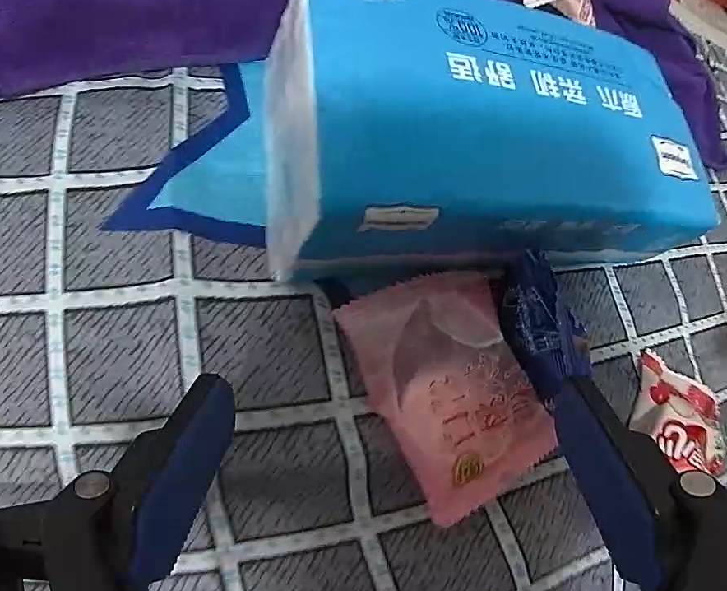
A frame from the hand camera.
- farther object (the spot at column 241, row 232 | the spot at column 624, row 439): the spot at column 241, row 232
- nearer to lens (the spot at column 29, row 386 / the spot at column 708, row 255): the spot at column 29, row 386
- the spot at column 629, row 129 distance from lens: 14cm
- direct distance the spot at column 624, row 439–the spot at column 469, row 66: 10cm
